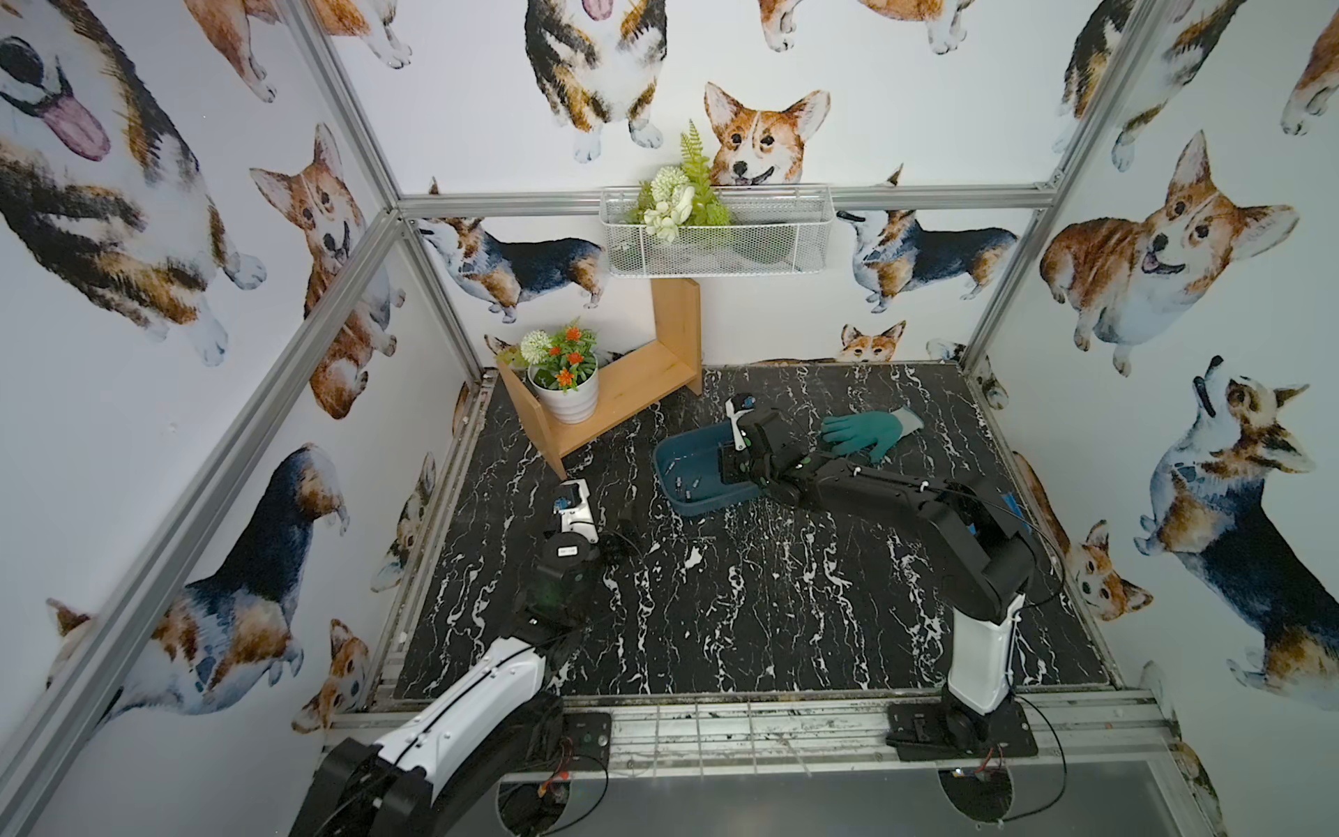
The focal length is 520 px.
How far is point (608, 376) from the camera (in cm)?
115.3
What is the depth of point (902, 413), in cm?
114.9
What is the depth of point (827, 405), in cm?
117.2
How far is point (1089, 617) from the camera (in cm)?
91.3
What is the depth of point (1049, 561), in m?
0.933
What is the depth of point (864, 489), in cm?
62.0
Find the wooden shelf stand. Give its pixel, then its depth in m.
(648, 372), 1.145 m
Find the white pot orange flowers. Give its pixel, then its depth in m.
(563, 372), 0.944 m
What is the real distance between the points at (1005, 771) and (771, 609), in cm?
38.4
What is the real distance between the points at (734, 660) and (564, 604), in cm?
32.9
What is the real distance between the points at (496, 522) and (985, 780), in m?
0.897
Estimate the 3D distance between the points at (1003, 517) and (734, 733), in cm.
51.0
